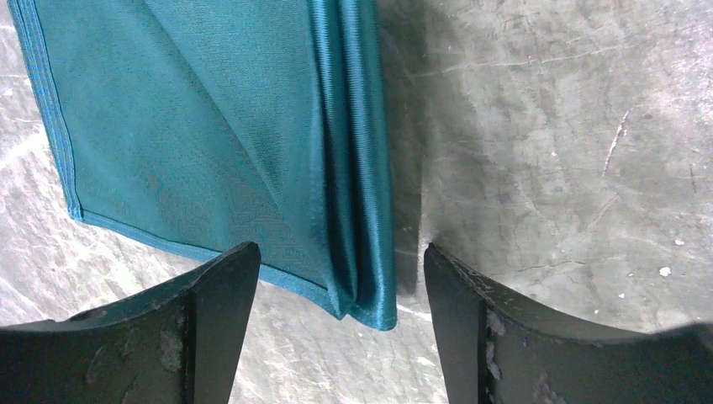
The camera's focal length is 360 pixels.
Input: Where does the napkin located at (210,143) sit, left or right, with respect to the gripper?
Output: Left
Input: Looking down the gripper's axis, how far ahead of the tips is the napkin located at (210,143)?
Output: Approximately 5.6 centimeters
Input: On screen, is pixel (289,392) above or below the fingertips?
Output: Below
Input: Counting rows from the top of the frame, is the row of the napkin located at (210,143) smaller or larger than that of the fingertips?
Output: Smaller
